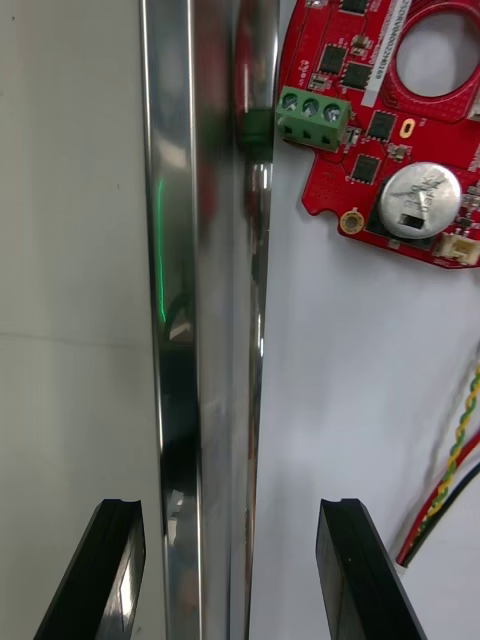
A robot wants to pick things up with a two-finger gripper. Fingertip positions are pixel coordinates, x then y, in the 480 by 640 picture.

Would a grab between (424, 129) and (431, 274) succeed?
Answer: Yes

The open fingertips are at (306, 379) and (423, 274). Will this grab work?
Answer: No

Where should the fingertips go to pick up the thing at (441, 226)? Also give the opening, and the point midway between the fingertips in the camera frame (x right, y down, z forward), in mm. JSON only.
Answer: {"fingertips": [[375, 132], [440, 279]], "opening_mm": 39, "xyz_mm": [43, -27, 95]}

